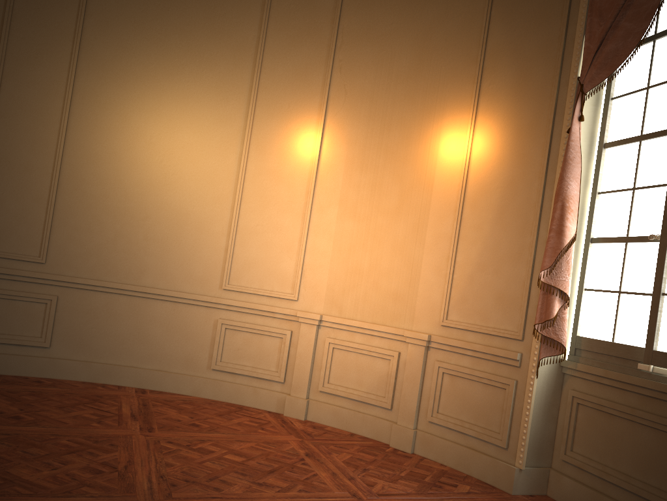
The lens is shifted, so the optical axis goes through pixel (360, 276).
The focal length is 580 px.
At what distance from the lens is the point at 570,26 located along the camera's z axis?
3.80 m

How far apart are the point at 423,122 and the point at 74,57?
305 cm

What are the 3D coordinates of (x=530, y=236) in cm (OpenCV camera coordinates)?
(113, -27, 384)

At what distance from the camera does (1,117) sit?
4.78 meters

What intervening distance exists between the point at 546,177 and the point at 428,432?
6.55 ft

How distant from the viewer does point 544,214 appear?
3770 millimetres

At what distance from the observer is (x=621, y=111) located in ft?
12.1

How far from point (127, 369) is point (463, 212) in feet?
10.5

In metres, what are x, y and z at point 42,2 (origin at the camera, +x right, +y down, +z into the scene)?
(-2.68, -2.31, 4.87)

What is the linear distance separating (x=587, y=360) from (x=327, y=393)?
211 centimetres

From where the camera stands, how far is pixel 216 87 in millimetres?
5174

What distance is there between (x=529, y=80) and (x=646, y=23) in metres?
0.83

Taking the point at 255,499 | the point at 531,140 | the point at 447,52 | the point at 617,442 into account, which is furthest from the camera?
the point at 447,52

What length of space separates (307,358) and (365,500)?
1.80 meters

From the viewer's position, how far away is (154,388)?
200 inches

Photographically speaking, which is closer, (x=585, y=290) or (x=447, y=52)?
(x=585, y=290)

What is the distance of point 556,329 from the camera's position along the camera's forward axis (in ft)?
11.8

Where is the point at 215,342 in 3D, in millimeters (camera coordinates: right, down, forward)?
(-1268, 576, 5078)

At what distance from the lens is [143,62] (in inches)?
202

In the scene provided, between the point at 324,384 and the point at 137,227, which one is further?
the point at 137,227

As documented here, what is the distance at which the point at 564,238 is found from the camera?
3475 mm

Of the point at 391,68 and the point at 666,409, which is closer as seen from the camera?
the point at 666,409

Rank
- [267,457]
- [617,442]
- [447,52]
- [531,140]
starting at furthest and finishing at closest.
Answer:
[447,52] → [531,140] → [267,457] → [617,442]
